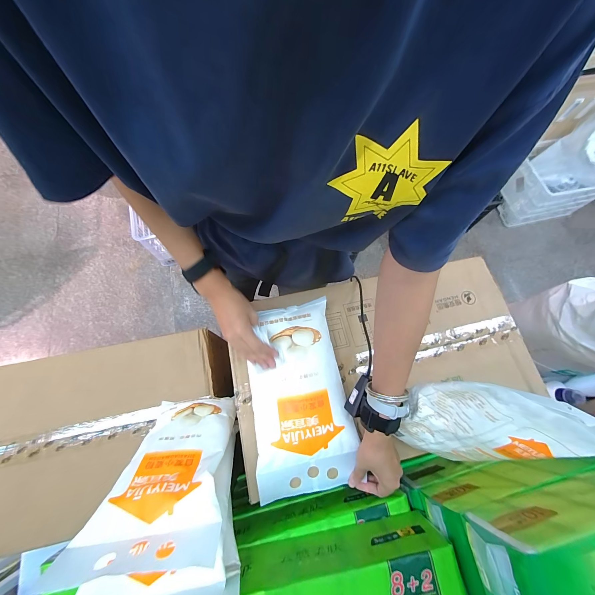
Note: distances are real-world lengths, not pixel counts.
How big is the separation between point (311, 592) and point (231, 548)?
124 millimetres

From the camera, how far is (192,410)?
0.507 meters

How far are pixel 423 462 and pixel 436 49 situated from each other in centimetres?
60.3

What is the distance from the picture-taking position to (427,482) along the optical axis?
0.427 meters

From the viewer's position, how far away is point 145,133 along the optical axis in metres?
0.190

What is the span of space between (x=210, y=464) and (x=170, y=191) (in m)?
0.380

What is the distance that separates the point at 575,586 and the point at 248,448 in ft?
1.294

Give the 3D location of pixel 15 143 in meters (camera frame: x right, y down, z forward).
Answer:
(-0.238, -0.130, 0.218)

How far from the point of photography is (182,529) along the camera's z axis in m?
0.320

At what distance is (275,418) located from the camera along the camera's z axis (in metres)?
0.434

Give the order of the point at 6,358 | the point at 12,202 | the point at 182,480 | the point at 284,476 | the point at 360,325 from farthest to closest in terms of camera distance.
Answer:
the point at 12,202
the point at 6,358
the point at 360,325
the point at 284,476
the point at 182,480

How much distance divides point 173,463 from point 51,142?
0.431 meters

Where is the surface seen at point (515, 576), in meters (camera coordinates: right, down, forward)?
(0.209, 0.267, 0.247)

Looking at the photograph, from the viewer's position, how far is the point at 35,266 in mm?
1349

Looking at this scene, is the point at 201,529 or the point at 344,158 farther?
the point at 201,529

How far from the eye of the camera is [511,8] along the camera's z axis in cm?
13.5

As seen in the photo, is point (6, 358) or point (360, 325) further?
point (6, 358)

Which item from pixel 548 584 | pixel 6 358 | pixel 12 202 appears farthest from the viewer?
pixel 12 202

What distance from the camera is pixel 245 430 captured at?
0.452 m

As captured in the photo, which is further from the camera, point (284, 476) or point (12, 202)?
point (12, 202)

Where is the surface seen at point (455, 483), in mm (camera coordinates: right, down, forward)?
(245, 289, 400)

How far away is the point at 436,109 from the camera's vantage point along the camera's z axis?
173mm

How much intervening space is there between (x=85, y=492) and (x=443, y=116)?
2.545ft
